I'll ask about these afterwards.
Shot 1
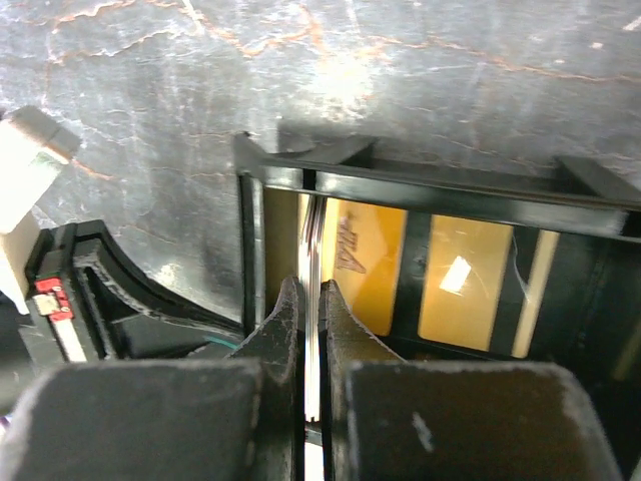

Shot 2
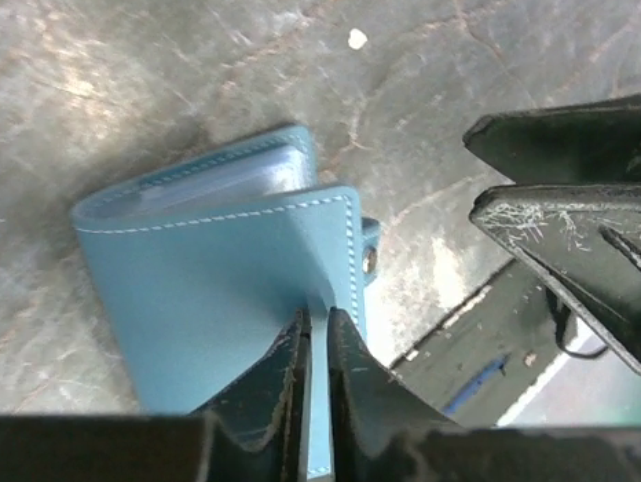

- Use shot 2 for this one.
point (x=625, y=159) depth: 19 cm
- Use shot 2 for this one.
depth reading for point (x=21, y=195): 14 cm
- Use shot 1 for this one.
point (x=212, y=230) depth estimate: 25 cm
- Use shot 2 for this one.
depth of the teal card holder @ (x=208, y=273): 14 cm
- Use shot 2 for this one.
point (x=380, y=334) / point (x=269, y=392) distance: 17 cm
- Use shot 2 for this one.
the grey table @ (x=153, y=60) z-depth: 15 cm
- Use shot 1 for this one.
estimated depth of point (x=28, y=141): 14 cm
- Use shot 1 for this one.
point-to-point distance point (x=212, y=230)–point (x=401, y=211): 12 cm
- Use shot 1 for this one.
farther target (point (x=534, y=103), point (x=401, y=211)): point (x=401, y=211)
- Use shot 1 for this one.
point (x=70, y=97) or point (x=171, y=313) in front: point (x=171, y=313)
